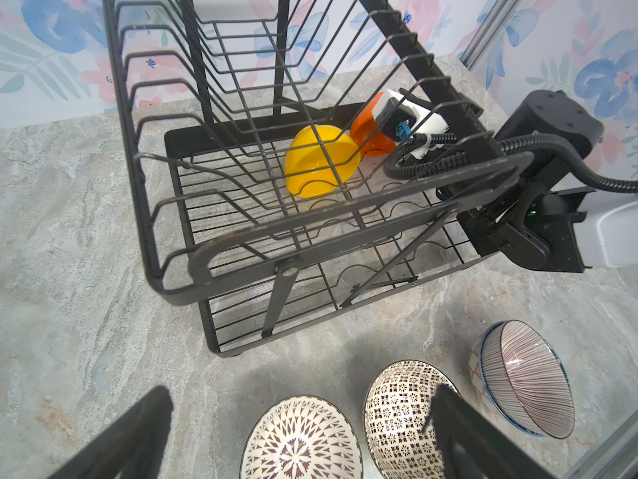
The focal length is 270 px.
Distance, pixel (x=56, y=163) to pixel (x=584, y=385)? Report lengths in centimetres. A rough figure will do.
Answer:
82 cm
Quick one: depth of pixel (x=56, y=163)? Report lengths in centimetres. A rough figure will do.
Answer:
36 cm
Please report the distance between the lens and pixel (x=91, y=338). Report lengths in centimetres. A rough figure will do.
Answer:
29 cm
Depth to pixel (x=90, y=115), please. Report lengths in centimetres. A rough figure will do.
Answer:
41 cm
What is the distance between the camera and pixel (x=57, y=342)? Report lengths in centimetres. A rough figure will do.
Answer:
28 cm
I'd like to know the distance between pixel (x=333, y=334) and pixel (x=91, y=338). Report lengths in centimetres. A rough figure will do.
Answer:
29 cm
